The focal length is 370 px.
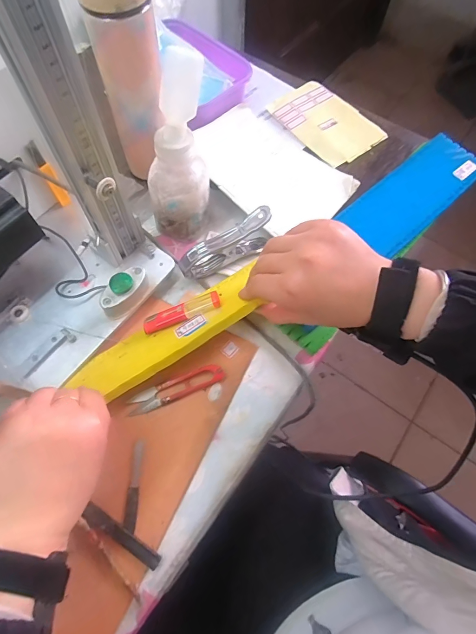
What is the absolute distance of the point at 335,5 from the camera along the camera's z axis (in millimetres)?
1343

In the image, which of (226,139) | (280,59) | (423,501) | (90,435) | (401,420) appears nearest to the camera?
(90,435)

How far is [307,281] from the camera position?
0.963ft

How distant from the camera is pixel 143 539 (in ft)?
1.057

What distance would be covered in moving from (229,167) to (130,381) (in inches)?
11.79

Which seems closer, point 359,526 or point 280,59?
point 359,526

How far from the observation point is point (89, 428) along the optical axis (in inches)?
10.63

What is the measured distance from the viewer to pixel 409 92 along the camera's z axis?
5.544 ft

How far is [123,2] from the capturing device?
1.002 feet

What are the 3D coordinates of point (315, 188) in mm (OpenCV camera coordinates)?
(100, -168, 482)

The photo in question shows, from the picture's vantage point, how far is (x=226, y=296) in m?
0.381

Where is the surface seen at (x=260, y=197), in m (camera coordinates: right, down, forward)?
(0.027, -0.149, 0.460)

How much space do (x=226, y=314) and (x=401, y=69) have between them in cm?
181.0

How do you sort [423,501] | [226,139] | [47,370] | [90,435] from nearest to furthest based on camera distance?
[90,435]
[47,370]
[423,501]
[226,139]

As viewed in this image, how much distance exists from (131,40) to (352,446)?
1057 mm

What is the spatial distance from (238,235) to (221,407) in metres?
0.186

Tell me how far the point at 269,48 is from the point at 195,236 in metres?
1.039

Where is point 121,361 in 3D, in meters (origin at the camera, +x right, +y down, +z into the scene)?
(-0.118, 0.045, 0.367)

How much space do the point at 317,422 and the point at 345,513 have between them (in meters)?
0.714

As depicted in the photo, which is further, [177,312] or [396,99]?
[396,99]

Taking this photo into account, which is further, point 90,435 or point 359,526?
point 359,526

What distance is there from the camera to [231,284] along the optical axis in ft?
1.301

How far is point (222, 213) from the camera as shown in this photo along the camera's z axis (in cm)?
48.2
